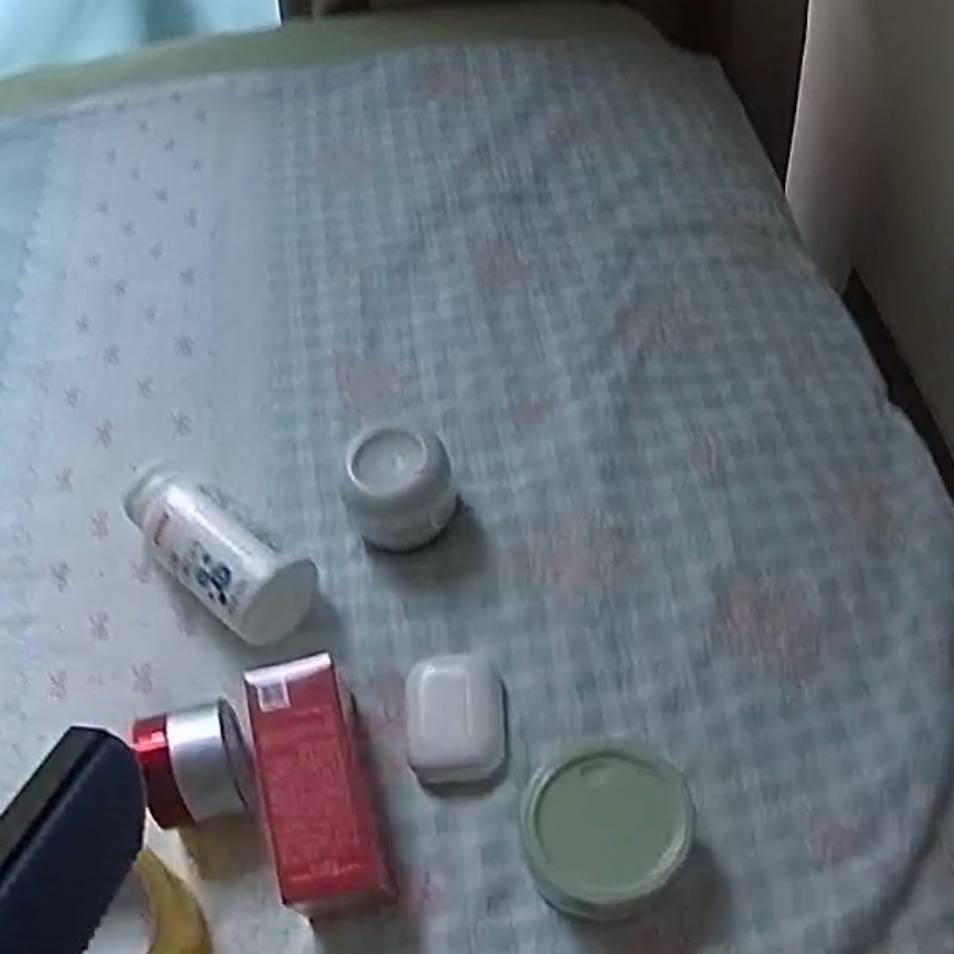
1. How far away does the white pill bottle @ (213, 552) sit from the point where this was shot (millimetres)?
425 mm
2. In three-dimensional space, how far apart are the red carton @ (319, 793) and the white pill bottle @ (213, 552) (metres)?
0.125 m
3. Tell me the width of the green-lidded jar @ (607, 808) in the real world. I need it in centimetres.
6.7 cm
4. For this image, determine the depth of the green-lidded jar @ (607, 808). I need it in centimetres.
36.4 cm
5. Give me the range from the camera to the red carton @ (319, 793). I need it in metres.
0.367 m
